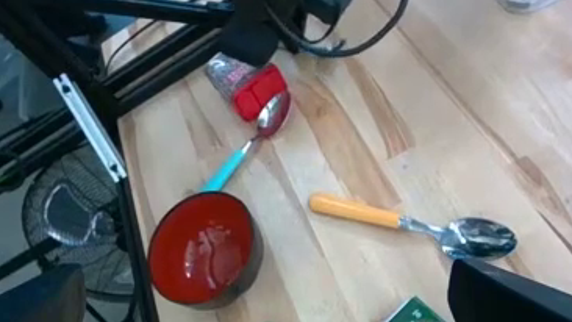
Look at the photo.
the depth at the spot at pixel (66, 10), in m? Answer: 0.577
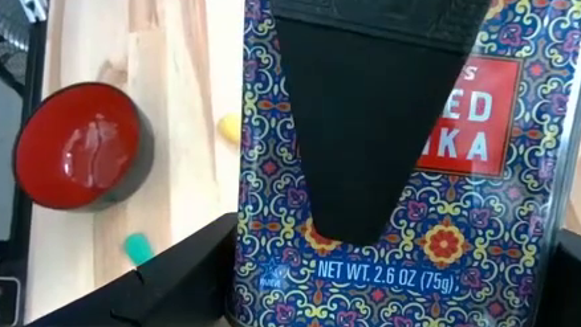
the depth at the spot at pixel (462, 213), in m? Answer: 0.075
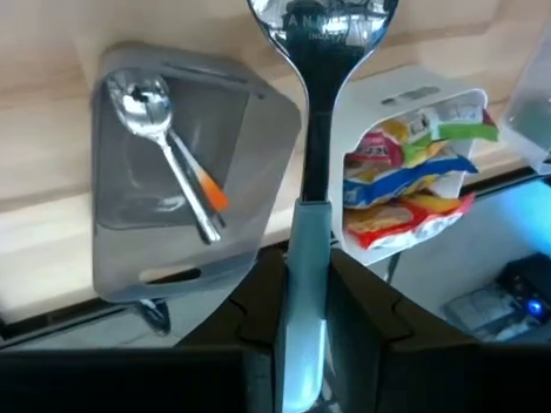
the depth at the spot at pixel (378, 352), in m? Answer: 0.064
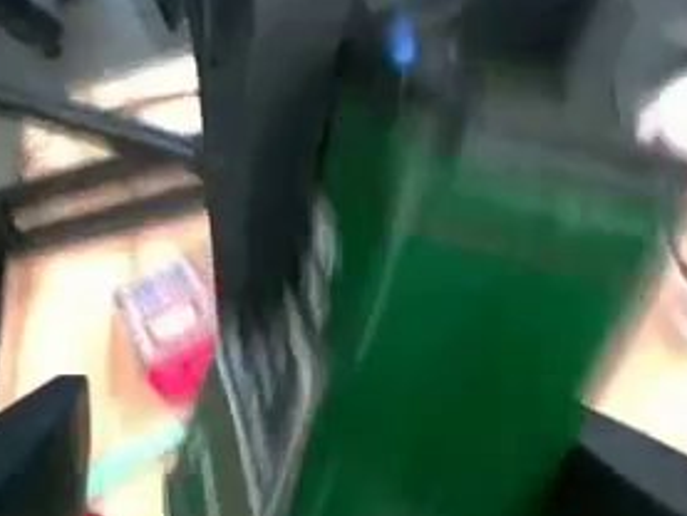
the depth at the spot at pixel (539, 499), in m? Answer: 0.088
